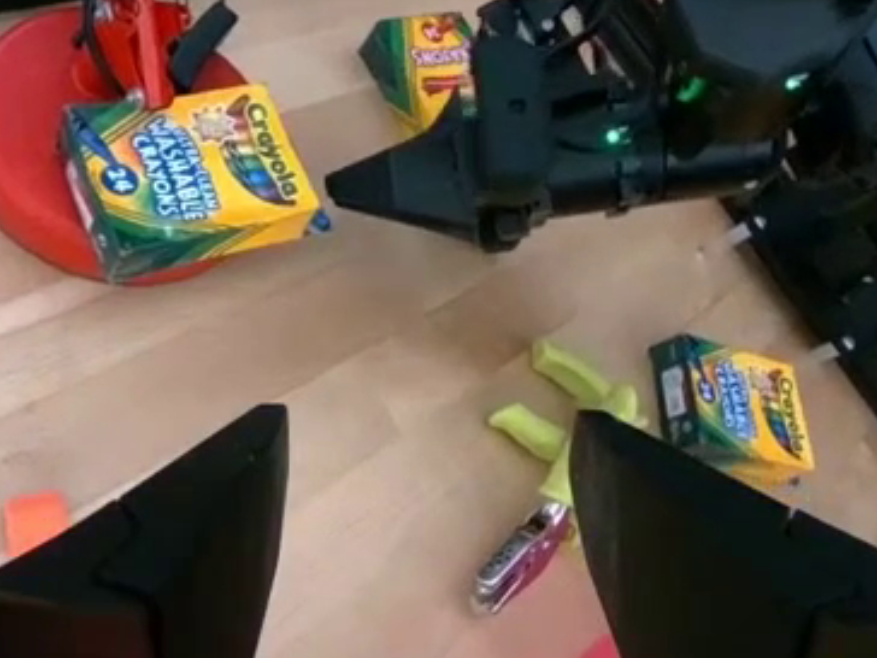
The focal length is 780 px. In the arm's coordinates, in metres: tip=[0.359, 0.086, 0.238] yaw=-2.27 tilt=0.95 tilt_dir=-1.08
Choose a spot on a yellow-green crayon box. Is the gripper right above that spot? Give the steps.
Yellow-green crayon box: pixel (728, 396)
Where the gripper would land: (87, 629)
Error right in the picture ≈ 0.353 m
Error up in the picture ≈ 0.148 m
Picture right, in the arm's axes = (cos(yaw), sin(yaw)) = (cos(-2.27), sin(-2.27)) = (-0.644, -0.765)
Picture up, in the arm's axes = (-sin(yaw), cos(yaw)) = (0.765, -0.644)
Move = error right × picture right + error up × picture up = 0.353 × (-0.644, -0.765) + 0.148 × (0.765, -0.644) = (-0.114, -0.365) m
Goal = tip + move = (0.359, 0.086) + (-0.114, -0.365) = (0.245, -0.279) m
Length of the move = √((-0.114)² + (-0.365)²) = 0.382 m
Lined up (within 0.02 m)? 0.382 ≥ 0.02, so no
